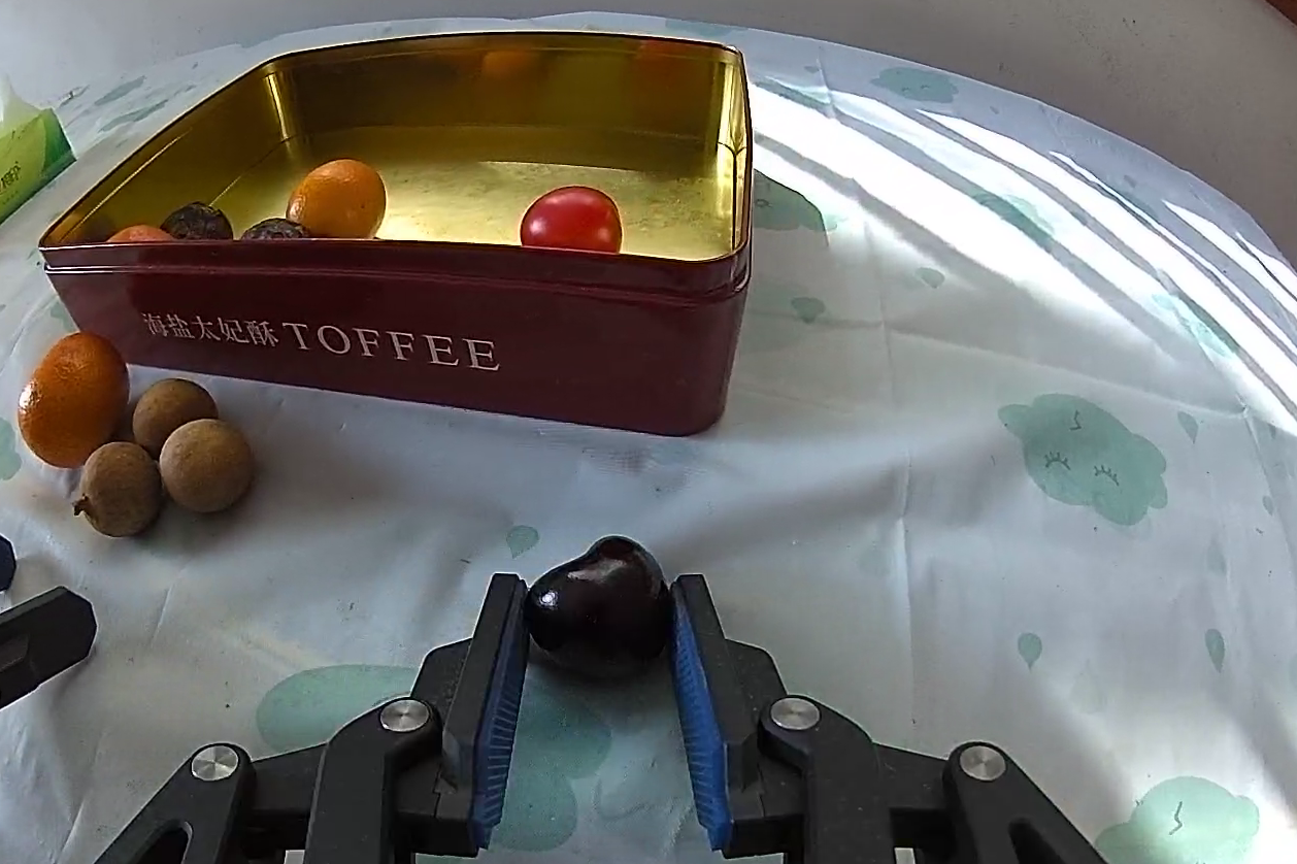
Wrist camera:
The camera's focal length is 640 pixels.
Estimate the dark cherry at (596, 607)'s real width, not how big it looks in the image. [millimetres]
approx. 26 millimetres

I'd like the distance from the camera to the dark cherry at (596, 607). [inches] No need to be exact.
approx. 4 inches

